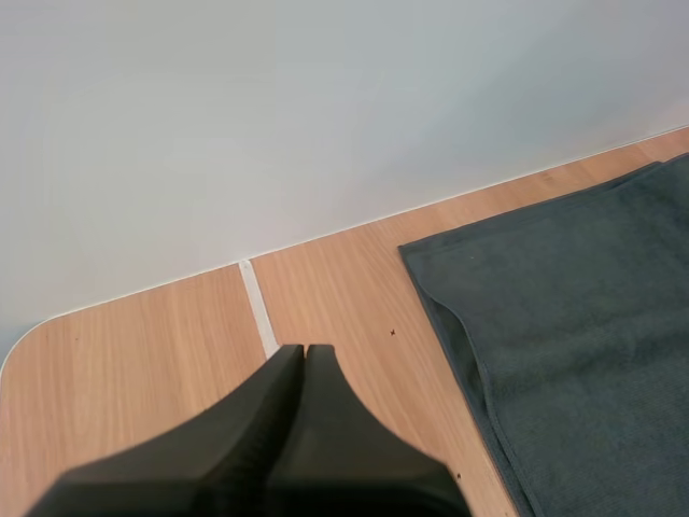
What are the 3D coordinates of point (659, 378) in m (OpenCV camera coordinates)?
(0.255, 0.102, 0.344)

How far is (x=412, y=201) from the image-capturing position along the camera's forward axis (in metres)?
0.426

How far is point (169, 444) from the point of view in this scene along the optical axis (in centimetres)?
6.3

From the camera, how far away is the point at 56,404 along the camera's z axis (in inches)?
13.20

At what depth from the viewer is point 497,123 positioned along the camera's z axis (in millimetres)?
364

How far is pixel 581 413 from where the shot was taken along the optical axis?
0.329 meters

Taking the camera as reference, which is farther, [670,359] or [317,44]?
[670,359]

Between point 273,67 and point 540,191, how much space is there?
1.065 feet

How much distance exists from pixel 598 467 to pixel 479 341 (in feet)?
0.403

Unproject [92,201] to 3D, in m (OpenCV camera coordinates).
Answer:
(-0.174, -0.036, 0.279)

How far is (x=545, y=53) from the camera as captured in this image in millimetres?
311

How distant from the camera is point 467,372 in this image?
346mm

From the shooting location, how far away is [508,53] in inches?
11.73

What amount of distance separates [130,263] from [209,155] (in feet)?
0.440

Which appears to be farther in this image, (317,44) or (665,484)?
(665,484)

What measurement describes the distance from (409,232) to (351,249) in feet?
0.202

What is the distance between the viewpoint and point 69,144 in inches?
9.33

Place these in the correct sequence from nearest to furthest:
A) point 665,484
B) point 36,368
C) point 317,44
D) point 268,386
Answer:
point 268,386
point 317,44
point 665,484
point 36,368

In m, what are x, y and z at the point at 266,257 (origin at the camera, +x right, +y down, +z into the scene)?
(-0.082, 0.002, 0.404)

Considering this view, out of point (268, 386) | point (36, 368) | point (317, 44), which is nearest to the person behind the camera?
point (268, 386)

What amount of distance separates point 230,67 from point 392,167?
170 mm

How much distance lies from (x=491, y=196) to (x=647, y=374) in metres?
0.213

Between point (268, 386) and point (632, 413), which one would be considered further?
point (632, 413)
